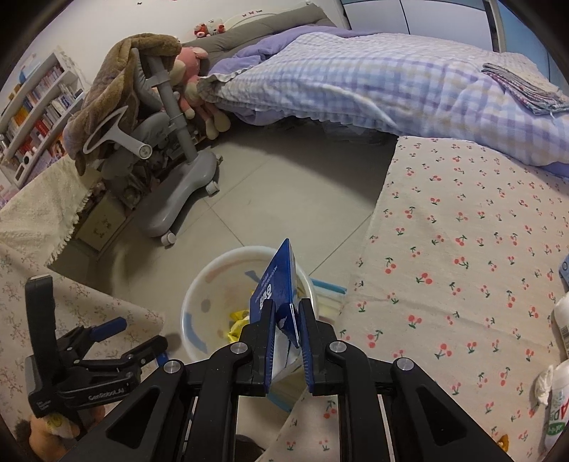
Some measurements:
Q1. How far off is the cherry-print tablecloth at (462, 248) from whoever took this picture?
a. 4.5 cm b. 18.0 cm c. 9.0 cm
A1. b.

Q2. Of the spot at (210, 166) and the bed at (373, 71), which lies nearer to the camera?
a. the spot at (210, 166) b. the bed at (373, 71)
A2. b.

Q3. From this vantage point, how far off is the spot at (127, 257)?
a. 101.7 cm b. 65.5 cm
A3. a.

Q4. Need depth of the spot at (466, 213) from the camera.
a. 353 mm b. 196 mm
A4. b.

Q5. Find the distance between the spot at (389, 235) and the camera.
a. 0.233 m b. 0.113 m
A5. a.

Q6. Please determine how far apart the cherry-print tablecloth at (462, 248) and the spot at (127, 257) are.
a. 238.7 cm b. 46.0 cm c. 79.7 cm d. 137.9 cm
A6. d.

